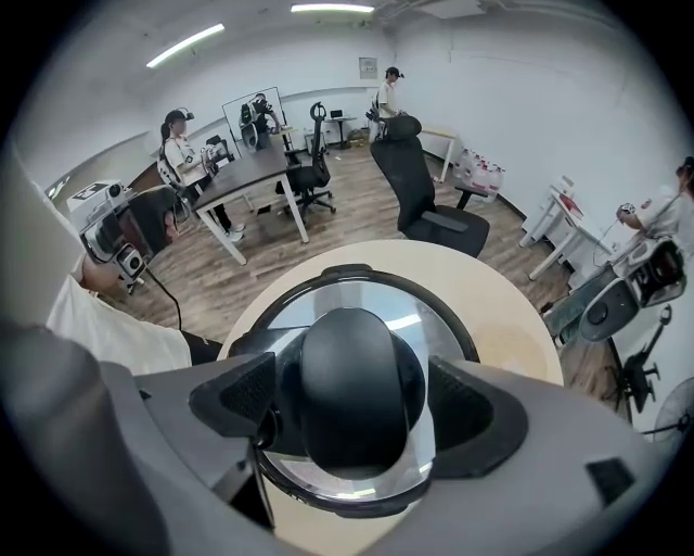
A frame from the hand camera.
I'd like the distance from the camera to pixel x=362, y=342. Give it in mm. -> 82 millimetres
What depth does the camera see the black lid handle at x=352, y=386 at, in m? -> 0.070 metres
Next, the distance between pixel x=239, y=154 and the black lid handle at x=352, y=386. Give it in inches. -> 175.9 inches
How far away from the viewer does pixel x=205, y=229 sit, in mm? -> 2057 millimetres
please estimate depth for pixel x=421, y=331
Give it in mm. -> 113 millimetres
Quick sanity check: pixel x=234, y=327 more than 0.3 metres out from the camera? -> yes
